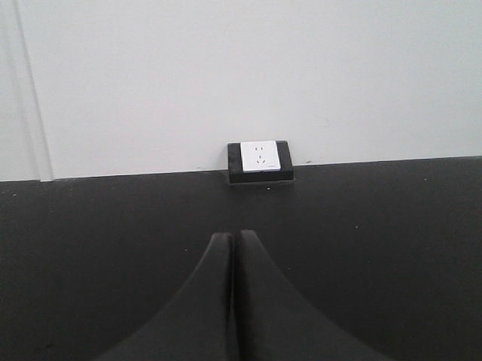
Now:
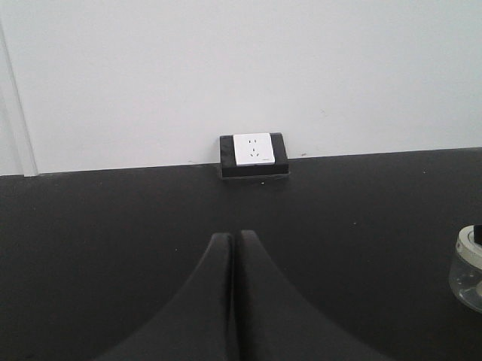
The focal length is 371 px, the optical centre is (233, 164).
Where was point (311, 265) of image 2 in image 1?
[314, 265]
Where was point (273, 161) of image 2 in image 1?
[278, 168]
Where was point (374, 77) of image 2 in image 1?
[376, 88]
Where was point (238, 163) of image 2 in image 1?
[245, 169]
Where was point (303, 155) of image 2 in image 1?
[308, 162]
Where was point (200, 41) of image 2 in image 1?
[209, 54]
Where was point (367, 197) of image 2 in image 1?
[369, 203]
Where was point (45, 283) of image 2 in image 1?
[64, 281]
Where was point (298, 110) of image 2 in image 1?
[303, 119]
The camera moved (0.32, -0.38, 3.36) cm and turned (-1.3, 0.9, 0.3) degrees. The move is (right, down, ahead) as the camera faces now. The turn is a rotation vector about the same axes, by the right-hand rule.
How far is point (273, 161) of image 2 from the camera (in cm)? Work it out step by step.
Same point in image 1: (278, 168)
Lens distortion: small
Without the rotation = (278, 168) rotated by (1.3, -0.9, -0.3) degrees = (272, 159)
Shift in y = 159 − 161 = -2 px, too small to triangulate
Estimated depth ≈ 81.1 cm
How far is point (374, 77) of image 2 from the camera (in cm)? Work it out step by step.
Same point in image 1: (376, 88)
Lens distortion: small
Without the rotation = (376, 88) rotated by (1.3, -0.9, -0.3) degrees = (370, 79)
Shift in x = 370 − 374 = -4 px, too small to triangulate
Estimated depth ≈ 84.6 cm
